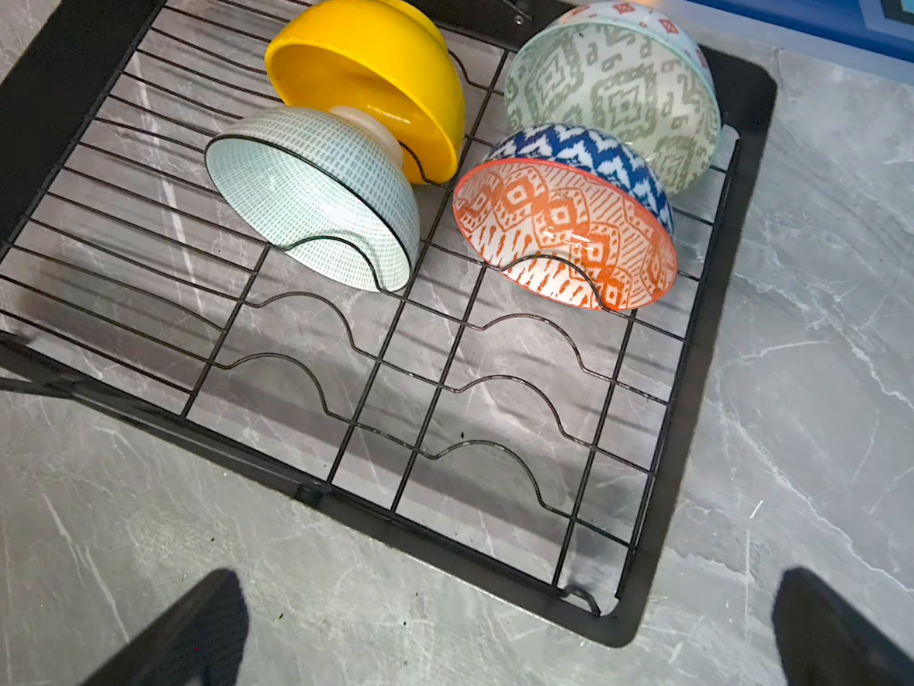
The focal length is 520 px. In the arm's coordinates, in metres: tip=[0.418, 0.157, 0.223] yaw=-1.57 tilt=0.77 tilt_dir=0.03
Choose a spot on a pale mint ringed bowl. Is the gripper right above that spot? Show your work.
Pale mint ringed bowl: pixel (290, 194)
Spot straight below the gripper: (521, 513)
Error right in the image ≈ -0.135 m
Error up in the image ≈ 0.167 m
Image right, in the arm's axes = (cos(yaw), sin(yaw)) = (cos(-1.57), sin(-1.57)) = (0.001, -1.000)
Image up, in the arm's axes = (-sin(yaw), cos(yaw)) = (1.000, 0.001)
Move = error right × image right + error up × image up = -0.135 × (0.001, -1.000) + 0.167 × (1.000, 0.001) = (0.167, 0.135) m
Target = tip + move = (0.418, 0.157) + (0.167, 0.135) = (0.585, 0.292) m
Length of the move = √(0.167² + 0.135²) = 0.215 m
Lined up (within 0.02 m)? 0.215 ≥ 0.02, so no
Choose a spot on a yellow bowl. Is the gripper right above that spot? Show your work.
Yellow bowl: pixel (362, 52)
Spot straight below the gripper: (521, 513)
Error right in the image ≈ -0.072 m
Error up in the image ≈ 0.194 m
Image right, in the arm's axes = (cos(yaw), sin(yaw)) = (cos(-1.57), sin(-1.57)) = (0.001, -1.000)
Image up, in the arm's axes = (-sin(yaw), cos(yaw)) = (1.000, 0.001)
Move = error right × image right + error up × image up = -0.072 × (0.001, -1.000) + 0.194 × (1.000, 0.001) = (0.194, 0.072) m
Target = tip + move = (0.418, 0.157) + (0.194, 0.072) = (0.612, 0.229) m
Length of the move = √(0.194² + 0.072²) = 0.207 m
Lined up (within 0.02 m)? 0.207 ≥ 0.02, so no
